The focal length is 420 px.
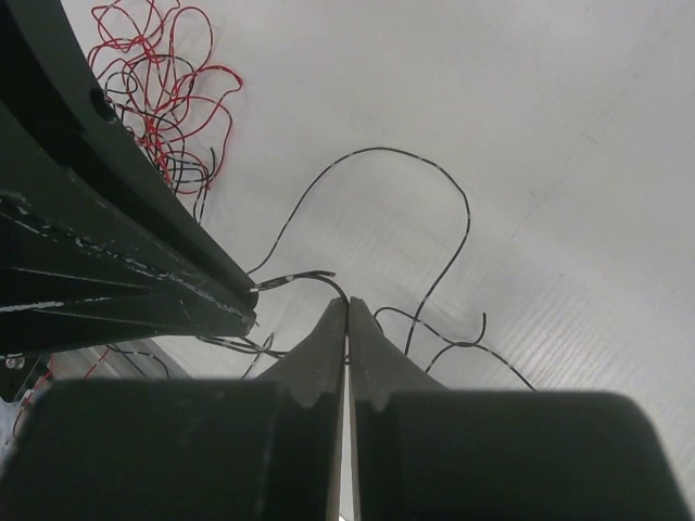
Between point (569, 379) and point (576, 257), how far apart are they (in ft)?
0.220

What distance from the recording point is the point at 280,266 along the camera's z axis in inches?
11.26

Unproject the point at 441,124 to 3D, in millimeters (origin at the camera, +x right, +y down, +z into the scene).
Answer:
(58, -89, 266)

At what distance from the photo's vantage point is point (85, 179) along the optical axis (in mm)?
99

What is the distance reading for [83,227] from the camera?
0.320ft

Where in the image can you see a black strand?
(315, 276)

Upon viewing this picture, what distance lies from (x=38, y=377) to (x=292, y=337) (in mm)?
223

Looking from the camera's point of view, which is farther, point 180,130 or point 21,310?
point 180,130

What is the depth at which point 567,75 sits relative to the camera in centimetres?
24.7

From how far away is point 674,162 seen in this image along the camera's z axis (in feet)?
0.743

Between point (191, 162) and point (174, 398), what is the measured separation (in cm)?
31.5

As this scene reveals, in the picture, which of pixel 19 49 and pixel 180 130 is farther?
pixel 180 130

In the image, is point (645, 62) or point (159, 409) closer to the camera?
point (159, 409)

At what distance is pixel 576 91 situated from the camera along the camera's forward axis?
0.245 meters

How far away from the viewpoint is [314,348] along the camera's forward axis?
0.100 m

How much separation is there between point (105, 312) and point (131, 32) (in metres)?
0.324

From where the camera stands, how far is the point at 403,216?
0.265 metres

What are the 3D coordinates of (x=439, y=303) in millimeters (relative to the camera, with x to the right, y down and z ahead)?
(54, 22, 253)
